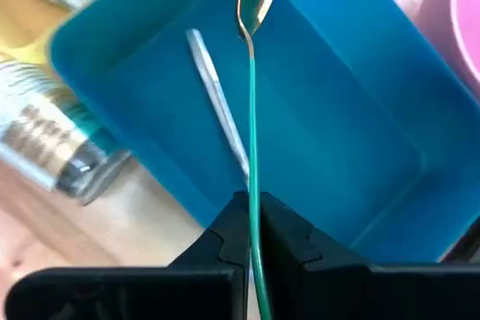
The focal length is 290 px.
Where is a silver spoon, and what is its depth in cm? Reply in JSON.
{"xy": [215, 99], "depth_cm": 22.7}
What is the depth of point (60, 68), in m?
0.164
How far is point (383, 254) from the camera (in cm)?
21.7
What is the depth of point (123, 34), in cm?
20.1
